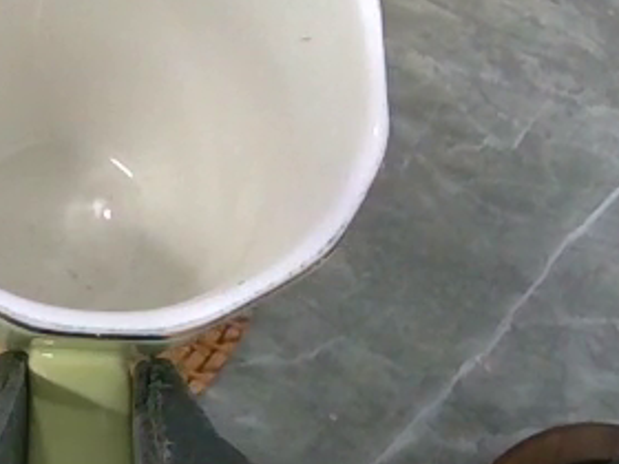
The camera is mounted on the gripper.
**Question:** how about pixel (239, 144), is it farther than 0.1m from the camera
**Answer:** yes

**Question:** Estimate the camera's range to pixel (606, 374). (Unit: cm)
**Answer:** 28.9

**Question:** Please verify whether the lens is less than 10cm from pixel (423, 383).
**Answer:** no

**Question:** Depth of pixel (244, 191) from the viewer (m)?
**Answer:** 0.174

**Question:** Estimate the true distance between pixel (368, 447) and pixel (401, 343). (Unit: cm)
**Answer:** 3.1

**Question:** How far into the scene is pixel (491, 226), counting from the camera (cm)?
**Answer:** 29.2

